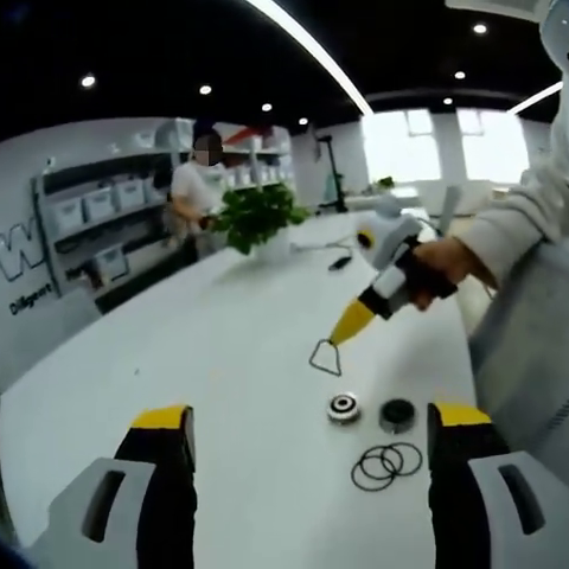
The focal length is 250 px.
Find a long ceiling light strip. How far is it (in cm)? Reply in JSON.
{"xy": [359, 100], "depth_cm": 330.0}
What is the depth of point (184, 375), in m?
0.398
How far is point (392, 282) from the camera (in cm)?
23.6
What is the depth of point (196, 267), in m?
1.180
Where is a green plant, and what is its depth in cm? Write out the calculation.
Pixel: (254, 213)
Edge pixels: (221, 231), (289, 192)
Size in the image = √((289 - 221)² + (231 - 192)²) = 78 px
Real size ≈ 28.0 cm
Distance from the camera = focal length · real size / size in the image = 250 · 28.0 / 78 = 89.7 cm
